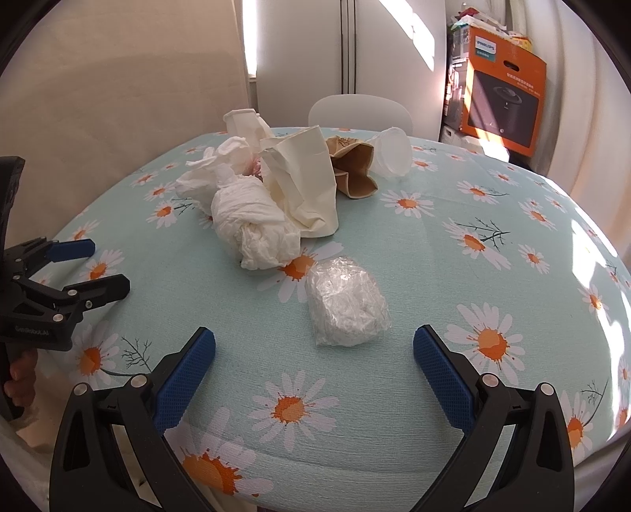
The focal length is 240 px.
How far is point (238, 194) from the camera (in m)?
0.14
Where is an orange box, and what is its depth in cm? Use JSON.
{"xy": [474, 105], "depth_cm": 66.9}
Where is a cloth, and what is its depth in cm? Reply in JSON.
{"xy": [252, 226], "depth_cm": 13.7}
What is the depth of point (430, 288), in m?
0.14
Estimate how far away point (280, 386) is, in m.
0.10
